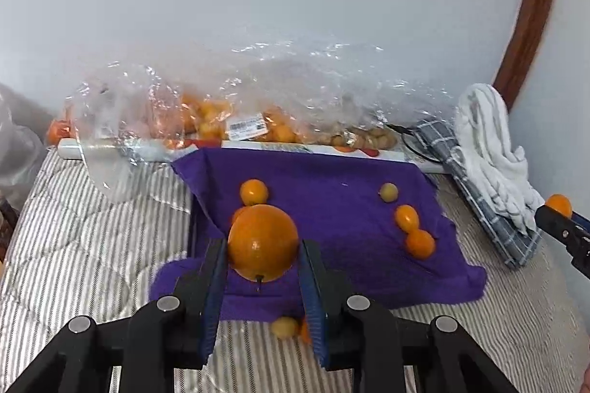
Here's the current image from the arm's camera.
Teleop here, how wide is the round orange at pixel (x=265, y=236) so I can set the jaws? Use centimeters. Just about 3 cm.
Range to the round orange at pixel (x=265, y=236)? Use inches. I'd say 4 in.
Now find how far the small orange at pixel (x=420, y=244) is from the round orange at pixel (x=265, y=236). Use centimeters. The distance is about 29 cm.
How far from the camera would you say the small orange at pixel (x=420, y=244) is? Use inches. Approximately 12 in.
